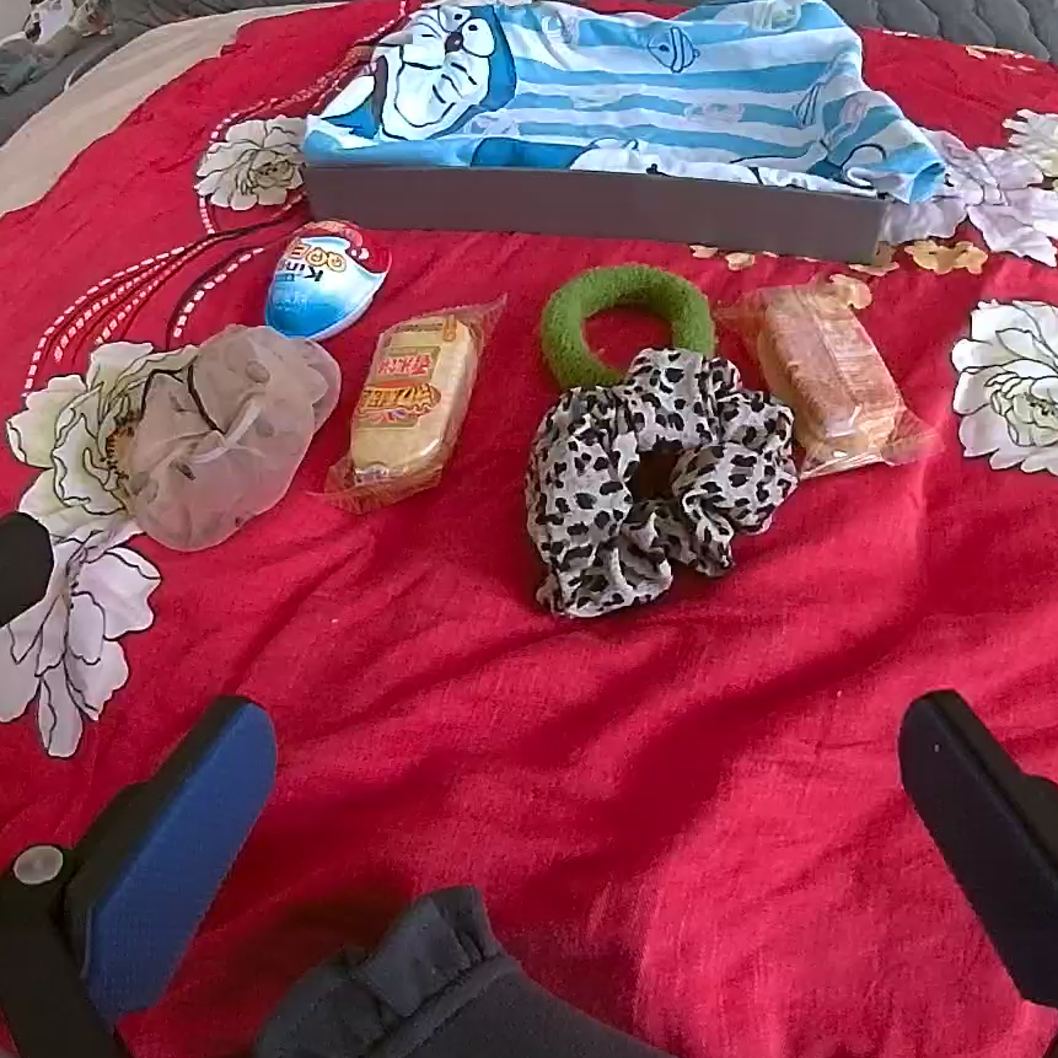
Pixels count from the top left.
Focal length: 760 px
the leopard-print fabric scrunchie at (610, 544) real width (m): 0.059
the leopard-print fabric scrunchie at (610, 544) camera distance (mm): 213
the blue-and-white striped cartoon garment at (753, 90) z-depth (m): 0.415
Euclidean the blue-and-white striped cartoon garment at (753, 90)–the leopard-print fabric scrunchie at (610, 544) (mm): 342
